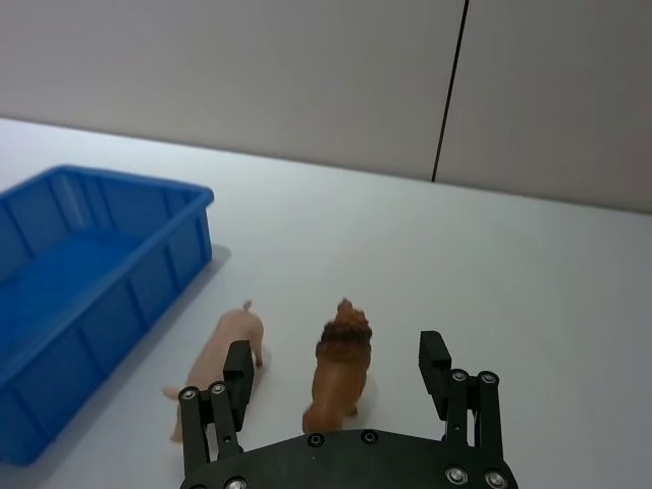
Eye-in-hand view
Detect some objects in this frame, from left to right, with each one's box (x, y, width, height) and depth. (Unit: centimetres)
1. blue plastic bin: [0, 166, 213, 299], 38.6 cm
2. pink toy pig: [163, 301, 101, 142], 26.6 cm
3. brown toy lion: [303, 298, 69, 135], 23.1 cm

